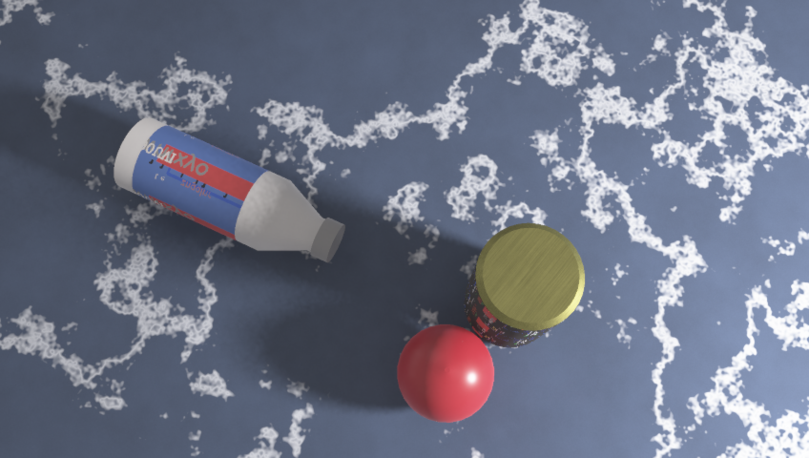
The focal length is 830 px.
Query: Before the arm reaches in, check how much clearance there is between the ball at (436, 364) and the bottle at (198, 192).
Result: 82 millimetres
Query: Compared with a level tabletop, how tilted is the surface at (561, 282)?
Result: 0°
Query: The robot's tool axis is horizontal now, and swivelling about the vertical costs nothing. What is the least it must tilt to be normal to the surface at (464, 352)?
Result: 60°
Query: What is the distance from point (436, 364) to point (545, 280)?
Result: 97 millimetres
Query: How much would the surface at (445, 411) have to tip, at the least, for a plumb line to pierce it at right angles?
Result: 54°
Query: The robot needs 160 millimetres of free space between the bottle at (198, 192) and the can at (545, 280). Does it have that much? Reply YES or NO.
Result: NO
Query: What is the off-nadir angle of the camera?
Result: 13°
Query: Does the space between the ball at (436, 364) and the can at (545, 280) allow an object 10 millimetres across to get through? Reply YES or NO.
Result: NO
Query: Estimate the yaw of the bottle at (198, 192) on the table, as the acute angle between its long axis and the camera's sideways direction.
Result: 25°
